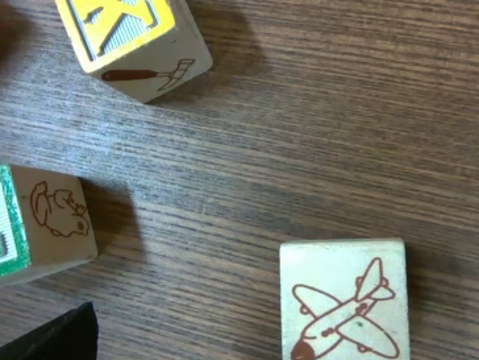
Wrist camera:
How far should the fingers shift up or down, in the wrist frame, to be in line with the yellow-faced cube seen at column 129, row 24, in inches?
2.4 inches up
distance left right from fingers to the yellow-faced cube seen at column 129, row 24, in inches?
1.9 inches to the left
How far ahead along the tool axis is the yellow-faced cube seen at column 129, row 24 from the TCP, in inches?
2.0 inches
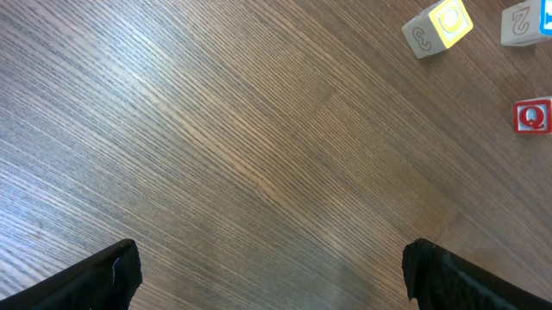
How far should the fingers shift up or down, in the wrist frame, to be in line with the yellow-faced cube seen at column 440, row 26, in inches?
2.7 inches up
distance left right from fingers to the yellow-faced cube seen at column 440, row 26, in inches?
4.7 inches to the right
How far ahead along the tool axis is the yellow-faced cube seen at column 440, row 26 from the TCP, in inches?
6.0 inches
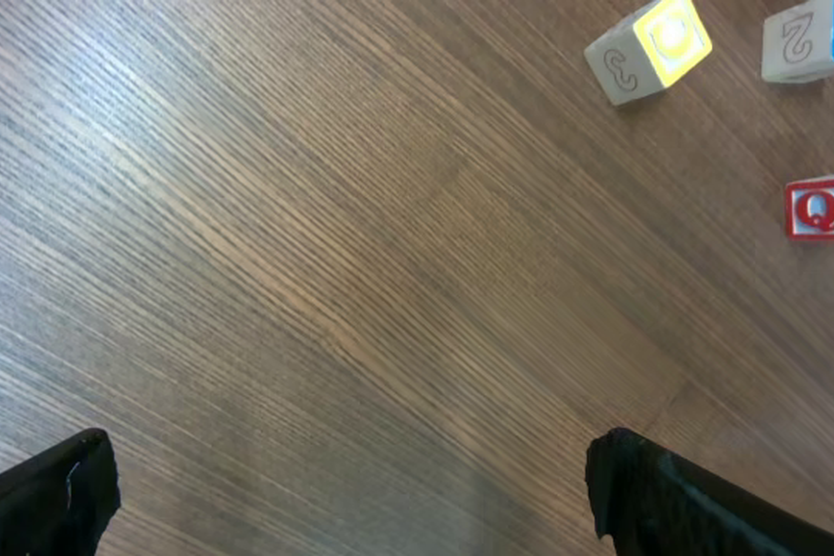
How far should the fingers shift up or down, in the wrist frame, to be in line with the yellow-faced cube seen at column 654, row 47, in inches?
2.7 inches up
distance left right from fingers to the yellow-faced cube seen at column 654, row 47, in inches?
4.6 inches to the right
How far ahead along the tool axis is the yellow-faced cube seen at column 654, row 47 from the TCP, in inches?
5.9 inches
